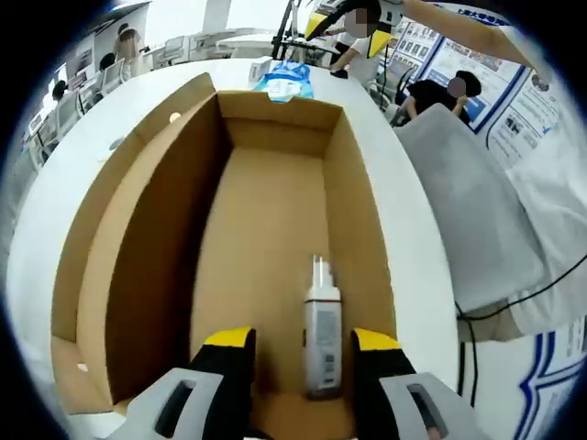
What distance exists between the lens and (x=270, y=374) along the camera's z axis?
13.5 cm

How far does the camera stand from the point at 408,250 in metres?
0.231

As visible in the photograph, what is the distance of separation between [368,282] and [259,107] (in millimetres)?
215

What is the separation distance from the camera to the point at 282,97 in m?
0.273

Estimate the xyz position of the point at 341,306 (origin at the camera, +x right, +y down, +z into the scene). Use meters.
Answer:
(0.032, 0.054, 0.152)

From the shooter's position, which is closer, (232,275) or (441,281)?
(232,275)

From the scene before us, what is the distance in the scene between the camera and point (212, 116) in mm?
166

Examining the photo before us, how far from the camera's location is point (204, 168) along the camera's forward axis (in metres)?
0.176

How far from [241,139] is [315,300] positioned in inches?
8.50

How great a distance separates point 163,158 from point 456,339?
1.279 feet

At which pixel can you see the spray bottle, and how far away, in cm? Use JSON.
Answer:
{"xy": [322, 327], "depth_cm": 13.5}

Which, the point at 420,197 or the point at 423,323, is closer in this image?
the point at 423,323

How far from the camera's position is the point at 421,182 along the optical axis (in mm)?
333

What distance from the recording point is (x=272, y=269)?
0.583ft

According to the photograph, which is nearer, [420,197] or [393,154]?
[420,197]

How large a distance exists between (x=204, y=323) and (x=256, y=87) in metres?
0.399

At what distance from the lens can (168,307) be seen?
0.121 meters

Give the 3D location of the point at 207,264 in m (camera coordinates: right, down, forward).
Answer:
(-0.089, 0.022, 0.165)

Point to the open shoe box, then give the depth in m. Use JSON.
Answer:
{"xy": [137, 248], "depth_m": 0.088}
